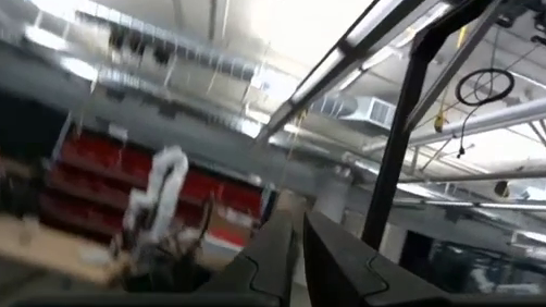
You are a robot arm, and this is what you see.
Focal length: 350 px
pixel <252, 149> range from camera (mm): 5076
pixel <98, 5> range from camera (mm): 3852
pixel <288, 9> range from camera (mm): 3036
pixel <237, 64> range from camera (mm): 3989
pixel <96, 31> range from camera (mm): 4290
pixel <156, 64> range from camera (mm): 4577
